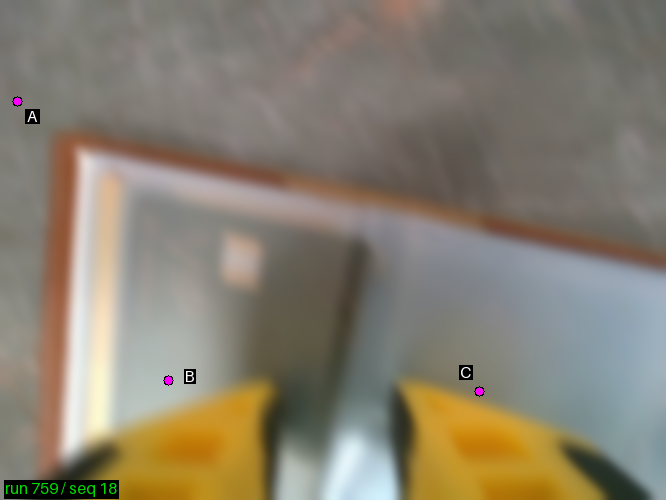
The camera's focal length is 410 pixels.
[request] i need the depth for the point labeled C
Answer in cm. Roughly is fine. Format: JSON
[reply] {"result_cm": 9}
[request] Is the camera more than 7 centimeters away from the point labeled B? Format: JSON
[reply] {"result": true}
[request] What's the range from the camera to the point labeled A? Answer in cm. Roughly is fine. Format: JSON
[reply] {"result_cm": 10}
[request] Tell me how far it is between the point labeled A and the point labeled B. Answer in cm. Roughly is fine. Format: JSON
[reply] {"result_cm": 8}
